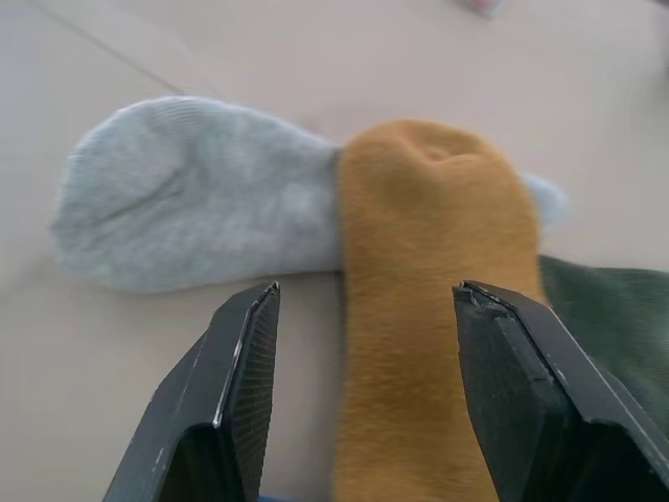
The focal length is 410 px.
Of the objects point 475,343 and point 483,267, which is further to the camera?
point 483,267

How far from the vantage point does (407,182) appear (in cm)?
13.6

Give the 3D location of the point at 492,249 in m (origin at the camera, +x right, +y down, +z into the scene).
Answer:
(0.054, 0.000, 0.136)

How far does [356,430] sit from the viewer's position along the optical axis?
0.105 metres

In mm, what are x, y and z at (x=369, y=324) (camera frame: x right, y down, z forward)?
(12, 22, 122)

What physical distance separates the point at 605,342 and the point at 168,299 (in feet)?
0.538

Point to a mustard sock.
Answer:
(424, 314)

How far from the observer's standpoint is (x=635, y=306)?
171 millimetres

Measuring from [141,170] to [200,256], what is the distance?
0.032 meters

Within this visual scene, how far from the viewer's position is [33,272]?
133mm

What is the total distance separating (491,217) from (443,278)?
30mm

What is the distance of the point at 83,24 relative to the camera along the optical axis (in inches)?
8.05

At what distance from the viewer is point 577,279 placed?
0.166 metres

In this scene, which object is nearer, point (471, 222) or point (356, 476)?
point (356, 476)

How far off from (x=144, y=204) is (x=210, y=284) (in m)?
0.035

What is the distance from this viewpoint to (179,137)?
133 mm

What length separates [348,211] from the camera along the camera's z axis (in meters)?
0.140

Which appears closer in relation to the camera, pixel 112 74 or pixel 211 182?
pixel 211 182
